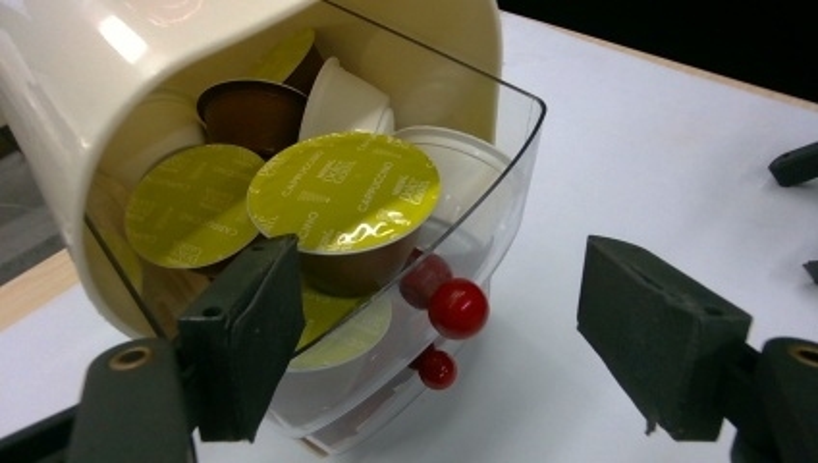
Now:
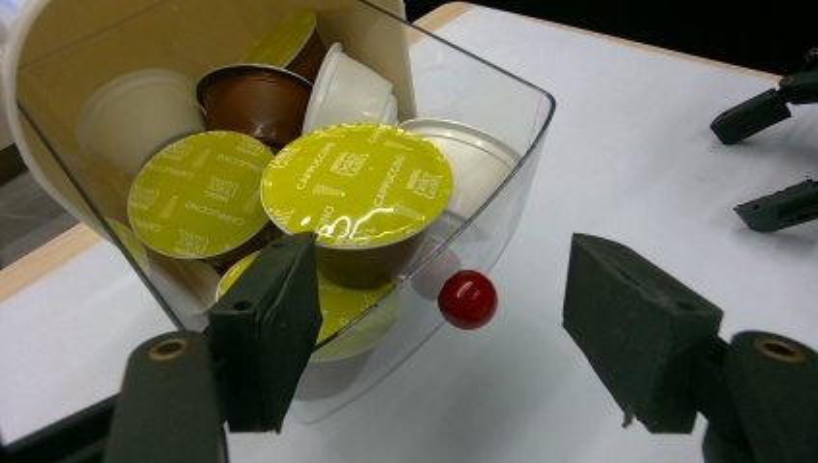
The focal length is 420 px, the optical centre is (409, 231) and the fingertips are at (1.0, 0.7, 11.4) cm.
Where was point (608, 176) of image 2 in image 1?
[657, 216]
